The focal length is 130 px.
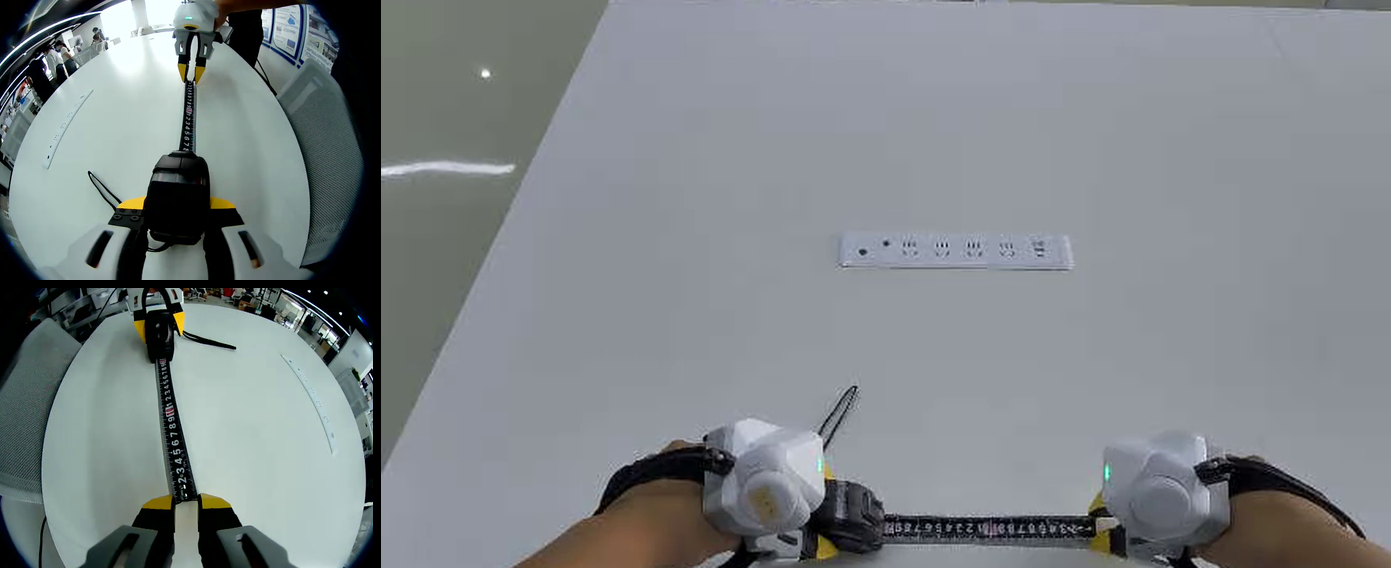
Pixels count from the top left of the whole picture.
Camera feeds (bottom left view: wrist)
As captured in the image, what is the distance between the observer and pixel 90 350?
0.234m

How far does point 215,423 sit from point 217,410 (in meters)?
0.019

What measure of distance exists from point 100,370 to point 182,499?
9.99 inches

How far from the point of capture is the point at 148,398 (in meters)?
0.172

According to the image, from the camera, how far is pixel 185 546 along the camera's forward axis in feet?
0.333

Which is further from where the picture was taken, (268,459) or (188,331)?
(188,331)

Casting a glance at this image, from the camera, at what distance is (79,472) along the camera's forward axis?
0.125 m

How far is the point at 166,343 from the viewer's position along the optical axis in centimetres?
17.1

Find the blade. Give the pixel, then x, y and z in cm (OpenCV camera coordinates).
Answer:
(171, 416), at (-1.8, -1.3, 15.6)

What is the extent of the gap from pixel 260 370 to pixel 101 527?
35.8cm

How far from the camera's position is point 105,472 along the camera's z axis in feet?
0.425

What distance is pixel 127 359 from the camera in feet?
0.682

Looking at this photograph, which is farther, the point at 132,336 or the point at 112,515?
the point at 132,336

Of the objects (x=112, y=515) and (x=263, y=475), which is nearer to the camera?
(x=112, y=515)

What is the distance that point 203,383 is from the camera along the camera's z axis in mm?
187

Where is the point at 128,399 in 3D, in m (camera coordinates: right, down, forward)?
(-0.080, -0.040, 0.170)

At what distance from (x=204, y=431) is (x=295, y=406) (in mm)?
192

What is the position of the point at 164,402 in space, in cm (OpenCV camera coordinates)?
(-2.8, -3.2, 16.4)
